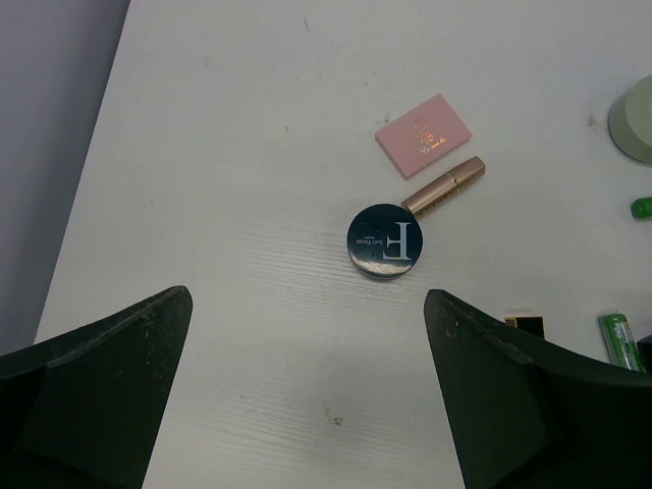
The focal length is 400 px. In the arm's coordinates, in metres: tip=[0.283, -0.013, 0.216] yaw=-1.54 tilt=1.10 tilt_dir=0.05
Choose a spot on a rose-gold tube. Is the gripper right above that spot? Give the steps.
Rose-gold tube: pixel (465, 173)
Going straight down, the gripper lands at: (325, 319)
Offset right in the picture ≈ 0.122 m
Offset up in the picture ≈ 0.124 m
Picture right, in the arm's axes = (cos(yaw), sin(yaw)) = (cos(-1.54), sin(-1.54)) = (0.031, -1.000)
Picture up, in the arm's axes = (-sin(yaw), cos(yaw)) = (1.000, 0.031)
Move = offset right × picture right + offset up × picture up = 0.122 × (0.031, -1.000) + 0.124 × (1.000, 0.031) = (0.128, -0.118) m
Target = tip + move = (0.283, -0.013) + (0.128, -0.118) = (0.411, -0.131) m
Distance to move = √(0.128² + (-0.118)²) = 0.174 m
Lined up (within 0.02 m)? 0.174 ≥ 0.02, so no
